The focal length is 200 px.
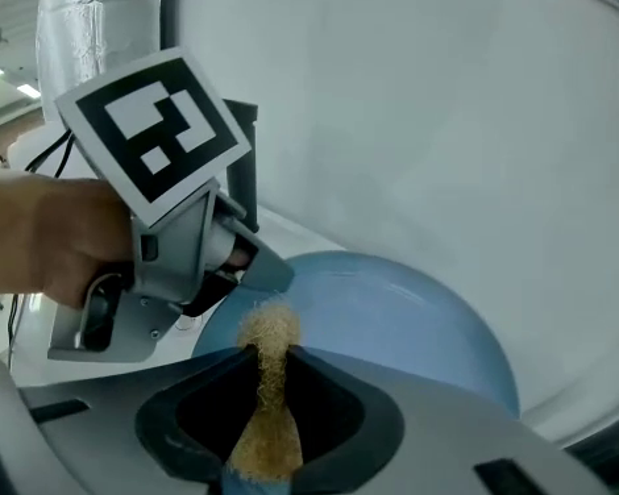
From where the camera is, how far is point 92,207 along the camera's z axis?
0.061m

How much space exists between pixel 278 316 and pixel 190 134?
106 millimetres

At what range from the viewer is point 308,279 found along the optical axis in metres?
0.197

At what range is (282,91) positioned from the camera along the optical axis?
26.2 cm

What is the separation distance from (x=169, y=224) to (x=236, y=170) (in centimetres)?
16.9

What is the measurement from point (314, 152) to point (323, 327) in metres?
0.233

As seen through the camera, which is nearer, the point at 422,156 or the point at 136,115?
the point at 136,115

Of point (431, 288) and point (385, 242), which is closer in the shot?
point (431, 288)

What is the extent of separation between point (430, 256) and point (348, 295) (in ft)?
0.380

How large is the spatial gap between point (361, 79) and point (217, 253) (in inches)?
9.84

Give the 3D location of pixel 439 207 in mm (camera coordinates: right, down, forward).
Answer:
(143, -43, 204)

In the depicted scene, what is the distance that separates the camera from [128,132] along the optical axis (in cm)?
6.2

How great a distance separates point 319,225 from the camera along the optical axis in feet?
1.050

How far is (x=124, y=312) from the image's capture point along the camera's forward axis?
0.083 meters

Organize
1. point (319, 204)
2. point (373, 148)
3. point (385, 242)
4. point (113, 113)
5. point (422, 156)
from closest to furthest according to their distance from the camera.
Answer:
point (113, 113) < point (422, 156) < point (373, 148) < point (385, 242) < point (319, 204)

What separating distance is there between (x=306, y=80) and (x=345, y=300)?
0.291 m

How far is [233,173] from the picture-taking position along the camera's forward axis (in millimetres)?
230

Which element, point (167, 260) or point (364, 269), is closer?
point (167, 260)

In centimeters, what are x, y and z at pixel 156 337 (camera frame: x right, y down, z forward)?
(-9.8, 6.0, 9.9)

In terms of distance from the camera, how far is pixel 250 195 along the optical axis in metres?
0.258

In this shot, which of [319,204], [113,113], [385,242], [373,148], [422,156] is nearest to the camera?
[113,113]

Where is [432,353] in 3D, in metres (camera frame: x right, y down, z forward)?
(0.117, 0.096, 0.162)

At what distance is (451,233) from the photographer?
20.4cm
